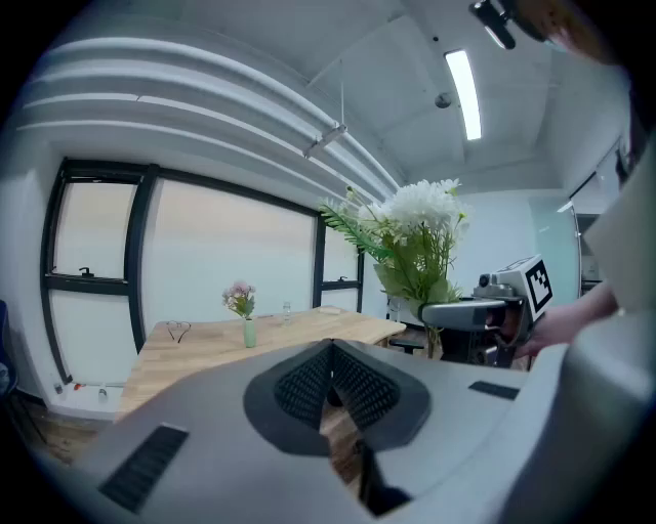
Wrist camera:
Operator: Give the depth of the point located at (249, 333) relative to the camera. Roughly is fine. Answer in a sentence.
Robot: Judging by eye, the point located at (249, 333) is 23 inches from the camera.
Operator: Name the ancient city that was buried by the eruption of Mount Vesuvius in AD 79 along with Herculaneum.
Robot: Pompeii
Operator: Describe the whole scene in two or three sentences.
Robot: A gripper's-eye view shows a bright white room with dark-framed windows and pipes running along the ceiling. A wooden table holds a small vase of flowers and a few other items, while a large bunch of white flowers stands closer to the camera. On the right, a person's arm is near a second gripper-like device with a black-and-white square marker.
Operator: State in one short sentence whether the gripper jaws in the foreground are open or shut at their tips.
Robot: The gripper jaws are shut at their tips.
Operator: How far away from the viewer does the spot at (282, 213) sit? Roughly is fine. Answer in a sentence.
Robot: The range from the camera to the spot at (282, 213) is 59 inches.
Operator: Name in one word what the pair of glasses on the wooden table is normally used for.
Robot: Seeing
Operator: What's the distance between the spot at (228, 136) and the point located at (249, 333)? Roughly is fine. Answer in a sentence.
Robot: A string stretched from the spot at (228, 136) to the point located at (249, 333) would measure 50 inches.
Operator: Of the spot at (362, 291) and the spot at (228, 136), which has the smaller depth? Answer in a sentence.
Robot: Of the spot at (362, 291) and the spot at (228, 136), the camera is closer to the spot at (228, 136).
